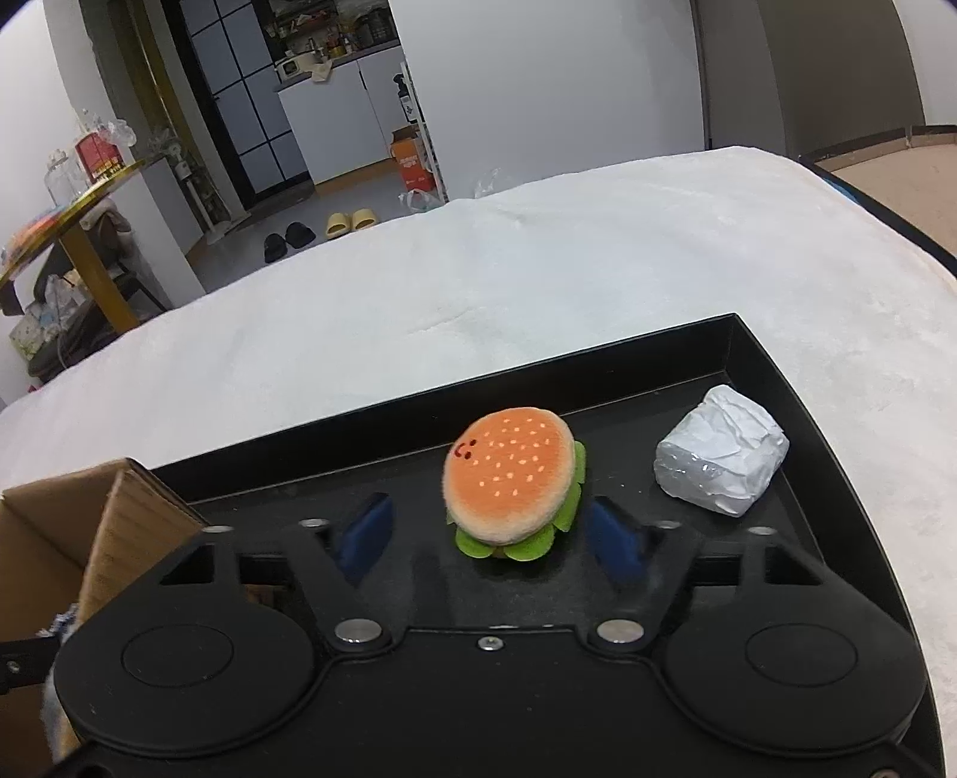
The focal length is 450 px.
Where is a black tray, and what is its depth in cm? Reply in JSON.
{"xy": [772, 371], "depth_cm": 15.2}
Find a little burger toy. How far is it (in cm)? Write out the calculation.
Pixel: (515, 479)
Edge pixels: (442, 478), (581, 488)
Size in pixels = sqrt((581 - 442)^2 + (488 - 478)^2) = 139 px
True size ≈ 5.0 cm
Depth = focal length * true size / size in pixels = 450 * 5.0 / 139 = 16.2 cm
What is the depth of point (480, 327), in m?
0.290
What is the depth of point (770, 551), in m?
0.075
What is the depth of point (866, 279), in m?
0.218
